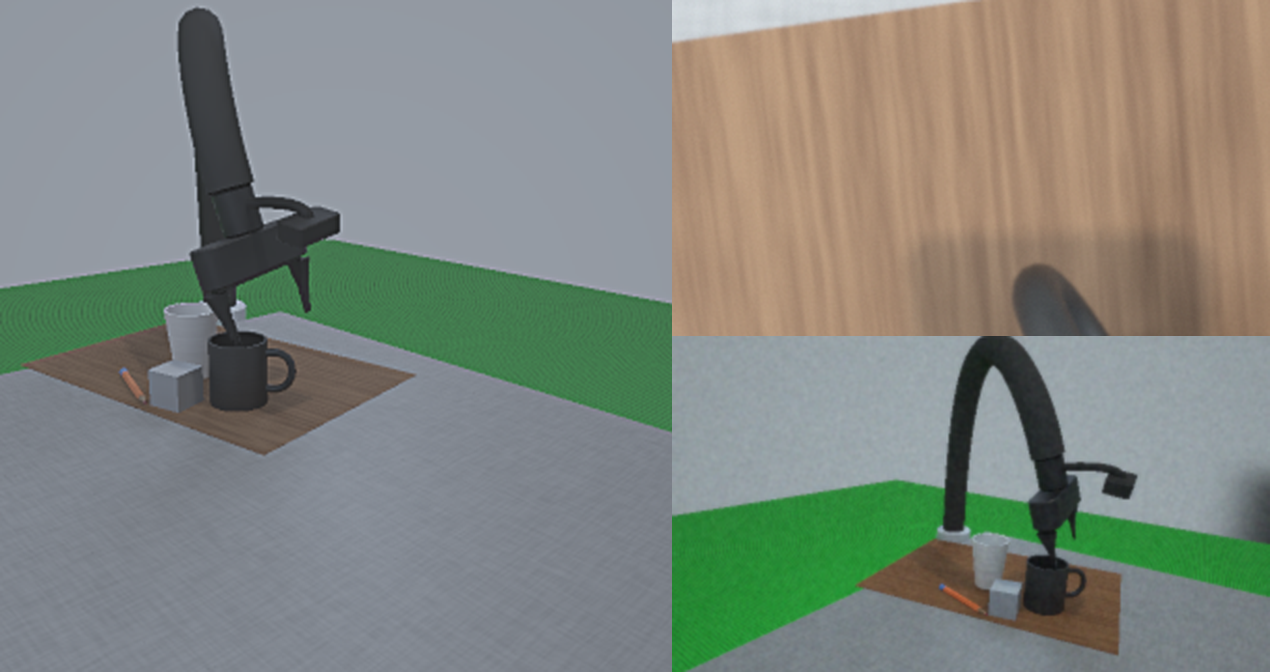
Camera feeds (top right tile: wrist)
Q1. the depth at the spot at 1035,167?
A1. The spot at 1035,167 sits about 21.1 cm away.

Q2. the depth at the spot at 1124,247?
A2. The spot at 1124,247 sits about 21.0 cm away.

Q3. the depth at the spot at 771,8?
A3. The spot at 771,8 sits about 21.7 cm away.

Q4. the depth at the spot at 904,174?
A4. The spot at 904,174 sits about 21.5 cm away.

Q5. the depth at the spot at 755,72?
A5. The spot at 755,72 sits about 21.8 cm away.

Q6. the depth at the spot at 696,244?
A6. The spot at 696,244 sits about 22.3 cm away.

